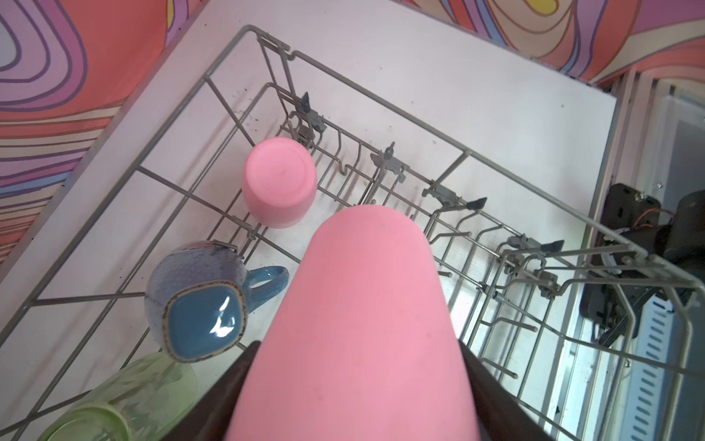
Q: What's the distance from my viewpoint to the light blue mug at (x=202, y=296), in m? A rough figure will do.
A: about 0.17 metres
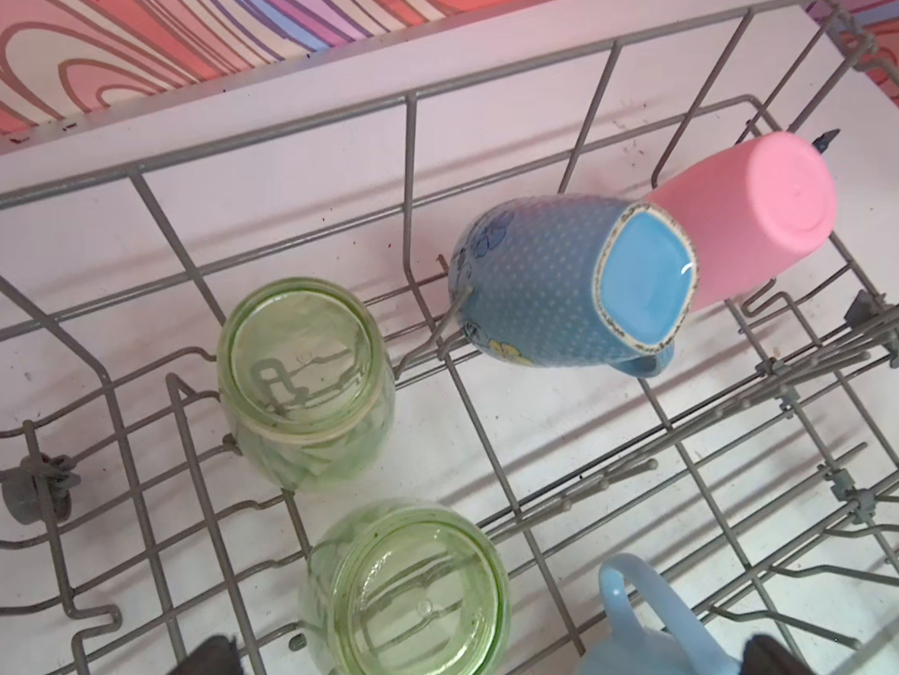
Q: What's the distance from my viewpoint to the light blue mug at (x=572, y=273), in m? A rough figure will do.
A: about 0.20 metres
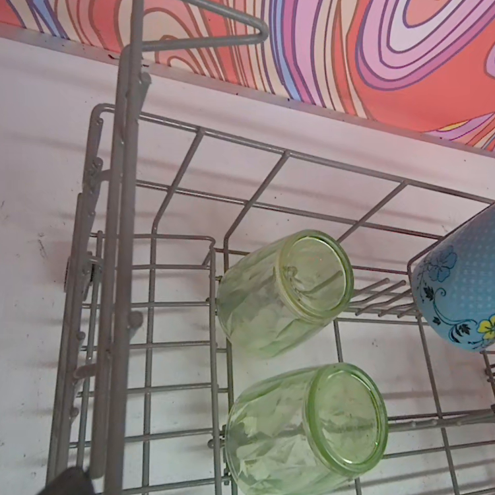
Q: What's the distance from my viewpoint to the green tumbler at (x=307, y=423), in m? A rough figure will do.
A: about 0.26 metres
